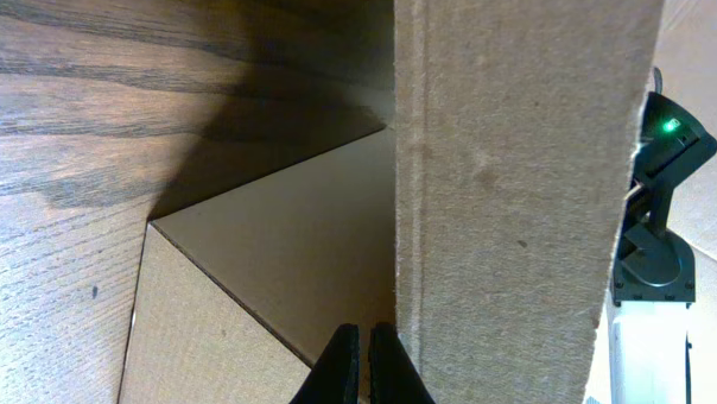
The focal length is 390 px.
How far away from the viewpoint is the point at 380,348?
79mm

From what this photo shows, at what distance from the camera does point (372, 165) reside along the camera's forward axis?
0.21m

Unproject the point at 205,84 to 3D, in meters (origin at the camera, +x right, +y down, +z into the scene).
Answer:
(-0.044, -0.033, 0.111)

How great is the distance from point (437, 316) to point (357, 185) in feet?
0.35

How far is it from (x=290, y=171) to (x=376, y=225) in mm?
48

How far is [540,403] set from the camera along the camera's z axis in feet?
0.30

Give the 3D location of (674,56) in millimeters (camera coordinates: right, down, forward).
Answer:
(542, -249, 650)

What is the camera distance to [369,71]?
201mm

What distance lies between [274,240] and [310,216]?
22 millimetres

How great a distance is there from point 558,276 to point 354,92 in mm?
148

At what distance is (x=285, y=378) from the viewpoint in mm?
110

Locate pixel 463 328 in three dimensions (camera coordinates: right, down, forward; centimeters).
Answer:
(2.4, 2.9, 8.7)

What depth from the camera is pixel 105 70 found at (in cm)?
8.4

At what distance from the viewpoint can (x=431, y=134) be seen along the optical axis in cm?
7.0

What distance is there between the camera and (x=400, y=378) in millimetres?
66

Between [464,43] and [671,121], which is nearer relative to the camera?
[464,43]

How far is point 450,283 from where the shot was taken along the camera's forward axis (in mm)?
82

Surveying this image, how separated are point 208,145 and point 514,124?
98mm

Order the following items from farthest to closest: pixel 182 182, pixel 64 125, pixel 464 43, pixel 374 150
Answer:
pixel 374 150
pixel 182 182
pixel 64 125
pixel 464 43

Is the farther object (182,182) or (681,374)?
(681,374)

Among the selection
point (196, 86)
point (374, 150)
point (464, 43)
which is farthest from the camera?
point (374, 150)

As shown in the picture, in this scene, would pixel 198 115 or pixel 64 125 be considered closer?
pixel 64 125

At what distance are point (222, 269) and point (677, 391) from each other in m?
0.46
